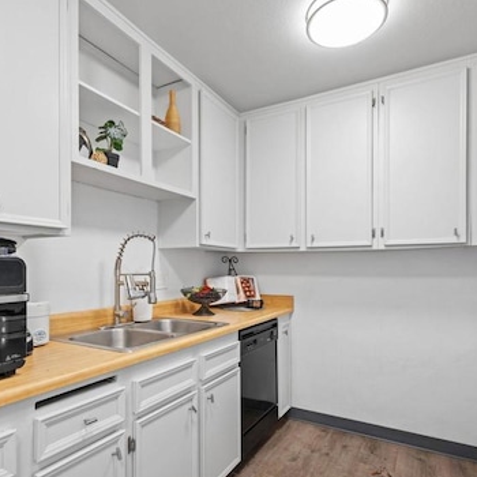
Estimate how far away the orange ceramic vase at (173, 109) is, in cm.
227.9
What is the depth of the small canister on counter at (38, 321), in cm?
153.1
